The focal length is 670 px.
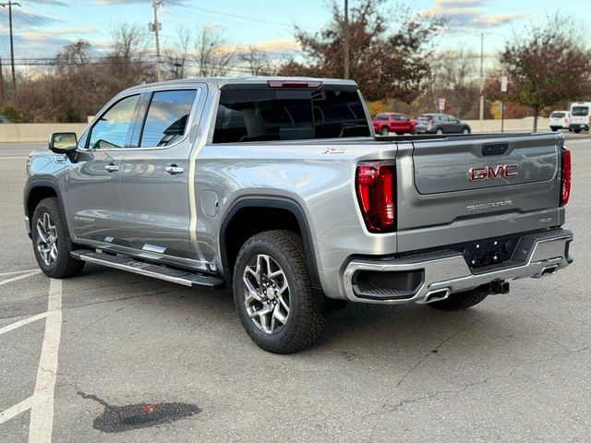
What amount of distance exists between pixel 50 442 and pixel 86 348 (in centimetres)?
146

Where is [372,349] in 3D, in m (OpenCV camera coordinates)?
(0.54, 0.90, 4.70)

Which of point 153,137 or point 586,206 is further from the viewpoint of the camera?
point 586,206

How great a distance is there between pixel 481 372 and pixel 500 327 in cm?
100

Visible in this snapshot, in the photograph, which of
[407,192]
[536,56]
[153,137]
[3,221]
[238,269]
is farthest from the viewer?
[536,56]

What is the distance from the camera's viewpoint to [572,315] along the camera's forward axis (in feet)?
17.6

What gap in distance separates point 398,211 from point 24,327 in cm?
325

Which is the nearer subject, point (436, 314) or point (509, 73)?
point (436, 314)

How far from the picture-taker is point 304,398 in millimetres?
3873

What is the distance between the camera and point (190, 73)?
60.5m

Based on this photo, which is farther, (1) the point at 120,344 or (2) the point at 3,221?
(2) the point at 3,221

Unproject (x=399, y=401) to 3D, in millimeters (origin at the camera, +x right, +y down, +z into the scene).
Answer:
(592, 1028, 3791)

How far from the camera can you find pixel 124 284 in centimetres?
672

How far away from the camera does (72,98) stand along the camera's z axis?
5259cm

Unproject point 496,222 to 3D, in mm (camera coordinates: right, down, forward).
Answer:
(1294, 9, 4289)

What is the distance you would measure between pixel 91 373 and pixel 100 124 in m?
2.86

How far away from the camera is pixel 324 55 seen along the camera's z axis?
43.8 metres

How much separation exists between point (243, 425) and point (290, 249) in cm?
124

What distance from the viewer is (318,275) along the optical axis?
4.14m

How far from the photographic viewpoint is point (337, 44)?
43531mm

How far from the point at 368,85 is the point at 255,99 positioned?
129 feet

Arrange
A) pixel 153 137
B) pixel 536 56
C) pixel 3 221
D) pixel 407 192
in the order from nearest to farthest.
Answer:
pixel 407 192, pixel 153 137, pixel 3 221, pixel 536 56

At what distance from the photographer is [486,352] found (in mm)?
4578
